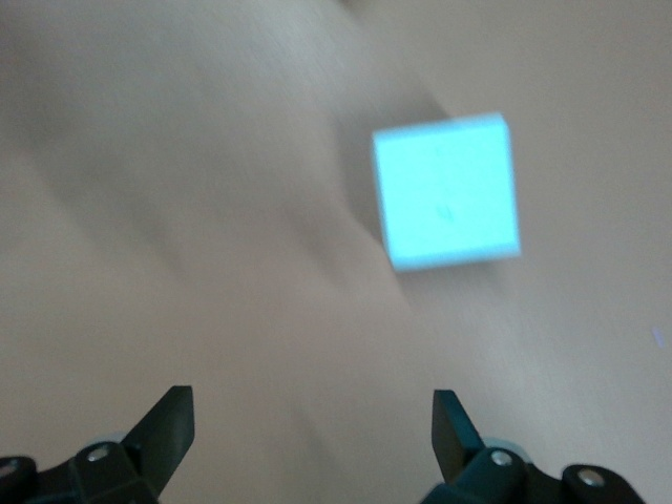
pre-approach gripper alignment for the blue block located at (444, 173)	right: 0.058 meters / up: 0.098 meters
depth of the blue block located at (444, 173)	0.183 meters
